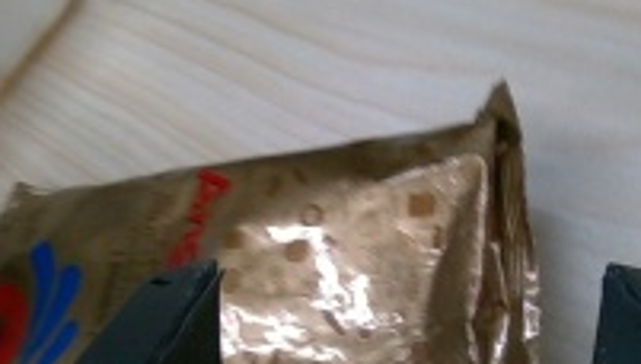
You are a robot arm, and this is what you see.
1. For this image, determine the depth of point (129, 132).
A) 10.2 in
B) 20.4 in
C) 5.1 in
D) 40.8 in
A) 10.2 in
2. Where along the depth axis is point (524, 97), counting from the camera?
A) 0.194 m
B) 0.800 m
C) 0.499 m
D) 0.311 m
A) 0.194 m
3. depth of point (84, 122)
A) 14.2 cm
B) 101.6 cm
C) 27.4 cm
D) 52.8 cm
C) 27.4 cm
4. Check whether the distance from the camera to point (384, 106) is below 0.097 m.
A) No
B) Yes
A) No
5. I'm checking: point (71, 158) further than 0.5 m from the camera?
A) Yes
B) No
B) No
